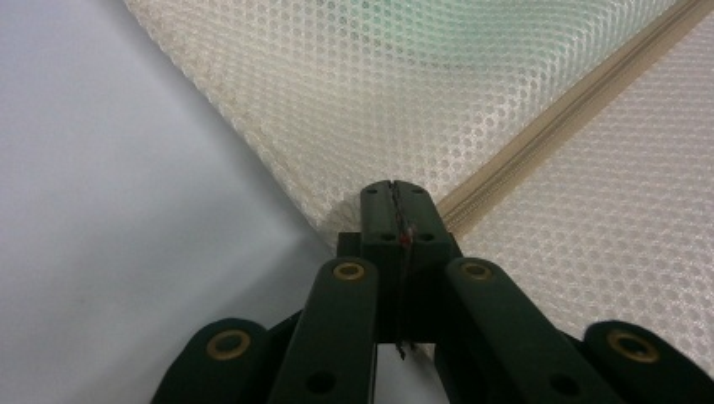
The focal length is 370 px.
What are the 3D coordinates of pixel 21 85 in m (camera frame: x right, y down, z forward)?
(-0.107, -0.037, 0.115)

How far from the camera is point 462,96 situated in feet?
0.40

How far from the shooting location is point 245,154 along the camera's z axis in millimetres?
119

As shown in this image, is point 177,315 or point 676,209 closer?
point 177,315

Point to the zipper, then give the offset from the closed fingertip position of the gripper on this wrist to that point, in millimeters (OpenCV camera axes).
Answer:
(556,118), offset (61, -32, 18)

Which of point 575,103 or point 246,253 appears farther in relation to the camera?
point 575,103

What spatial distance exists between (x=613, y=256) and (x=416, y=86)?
0.08 meters

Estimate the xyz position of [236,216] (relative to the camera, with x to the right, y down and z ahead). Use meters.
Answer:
(-0.037, 0.004, 0.111)

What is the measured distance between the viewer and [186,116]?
12.0cm

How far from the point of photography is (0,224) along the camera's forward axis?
101mm

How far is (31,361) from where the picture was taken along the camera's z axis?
0.09 m

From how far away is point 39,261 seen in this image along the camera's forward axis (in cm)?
9.9

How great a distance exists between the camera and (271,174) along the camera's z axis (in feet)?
0.38

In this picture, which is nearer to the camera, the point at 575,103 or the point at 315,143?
the point at 315,143

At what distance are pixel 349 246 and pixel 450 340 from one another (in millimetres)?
29

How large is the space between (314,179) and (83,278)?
2.70 inches

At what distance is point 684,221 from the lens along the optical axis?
0.12 meters

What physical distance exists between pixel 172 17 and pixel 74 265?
8.8 centimetres
